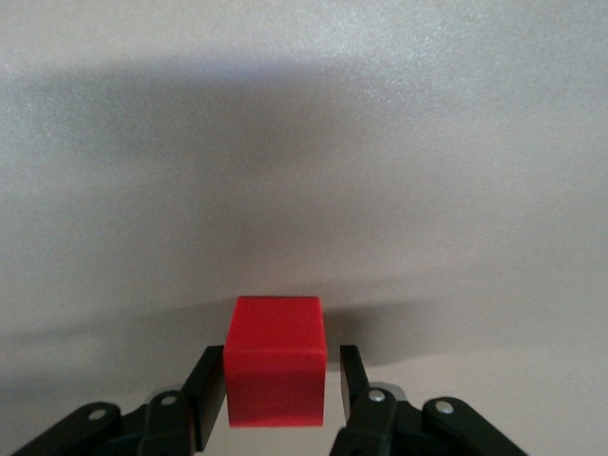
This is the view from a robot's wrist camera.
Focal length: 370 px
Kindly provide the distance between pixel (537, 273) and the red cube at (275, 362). 11.0 centimetres
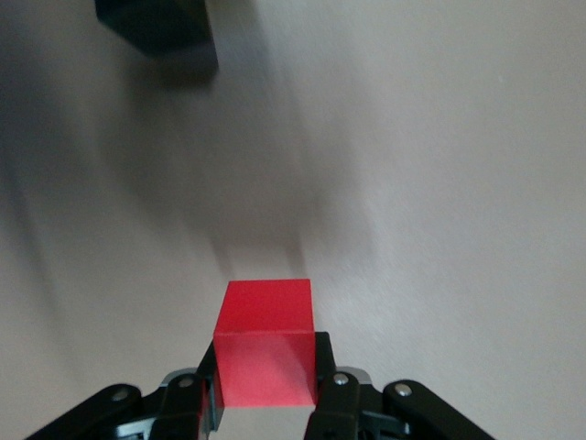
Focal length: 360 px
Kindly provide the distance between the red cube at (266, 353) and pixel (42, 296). 17.8 centimetres
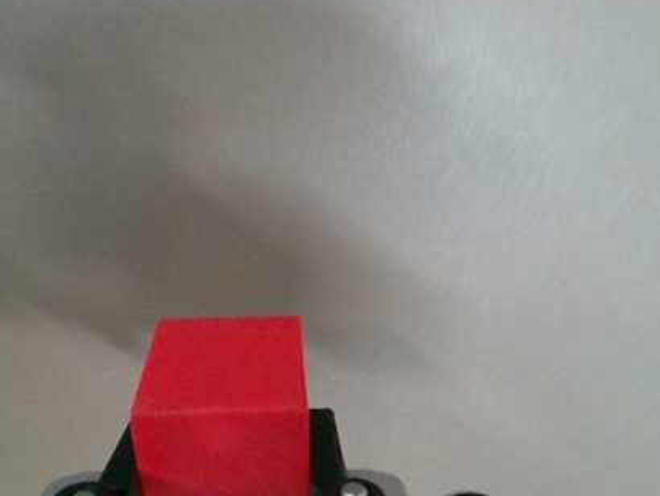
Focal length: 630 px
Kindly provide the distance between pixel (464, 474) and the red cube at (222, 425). 12.0 centimetres
